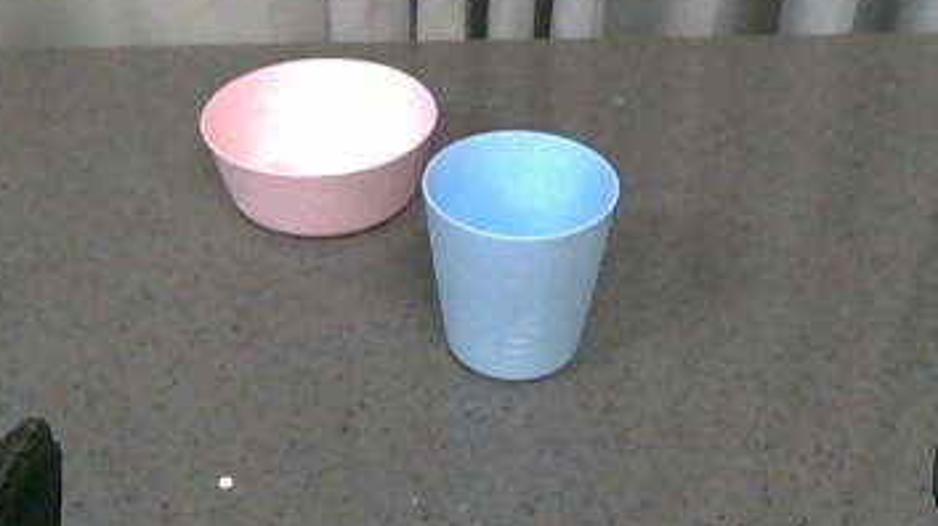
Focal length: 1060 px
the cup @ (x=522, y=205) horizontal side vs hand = right
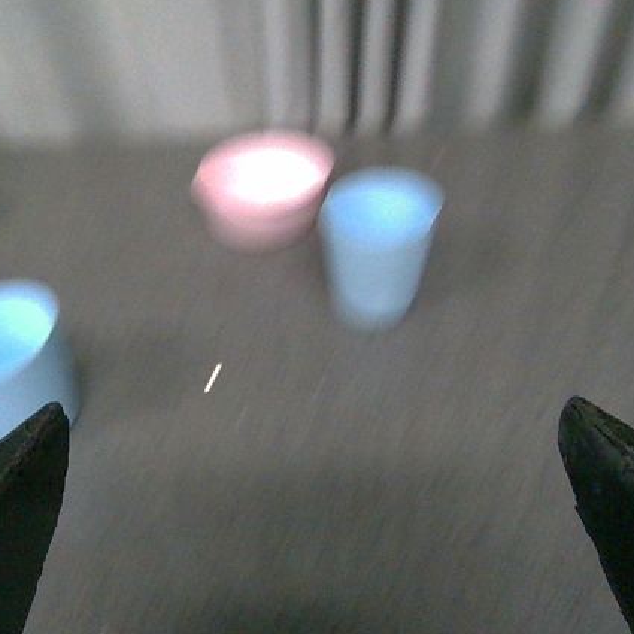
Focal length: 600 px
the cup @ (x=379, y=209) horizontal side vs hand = right
